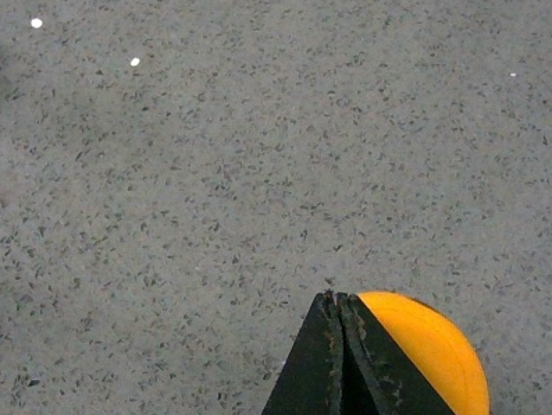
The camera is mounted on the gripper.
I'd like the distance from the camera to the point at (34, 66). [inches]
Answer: 9.9 in
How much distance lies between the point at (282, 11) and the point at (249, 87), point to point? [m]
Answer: 0.056 m
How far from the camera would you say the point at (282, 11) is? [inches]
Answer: 11.0 in
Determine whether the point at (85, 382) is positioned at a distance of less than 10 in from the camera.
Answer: Yes
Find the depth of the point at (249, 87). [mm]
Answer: 250 mm
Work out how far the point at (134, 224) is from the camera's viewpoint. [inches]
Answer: 8.3 in
